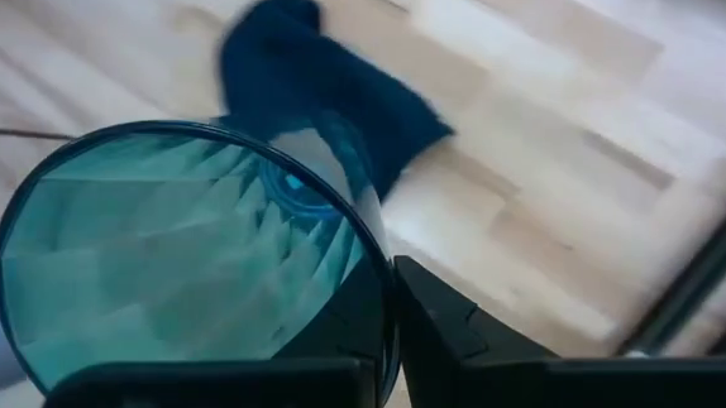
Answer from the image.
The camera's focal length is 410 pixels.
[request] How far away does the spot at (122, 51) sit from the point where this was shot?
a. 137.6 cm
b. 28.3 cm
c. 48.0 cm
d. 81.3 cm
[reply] c. 48.0 cm
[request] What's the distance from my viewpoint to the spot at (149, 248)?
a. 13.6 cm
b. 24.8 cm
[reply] a. 13.6 cm
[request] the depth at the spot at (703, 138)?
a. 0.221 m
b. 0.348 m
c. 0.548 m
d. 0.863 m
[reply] b. 0.348 m
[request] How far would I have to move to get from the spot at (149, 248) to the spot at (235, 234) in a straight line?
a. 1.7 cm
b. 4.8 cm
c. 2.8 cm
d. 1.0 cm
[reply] c. 2.8 cm
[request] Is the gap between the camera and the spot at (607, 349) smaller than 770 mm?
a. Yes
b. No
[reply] a. Yes
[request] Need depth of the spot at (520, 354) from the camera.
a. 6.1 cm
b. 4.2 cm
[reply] a. 6.1 cm
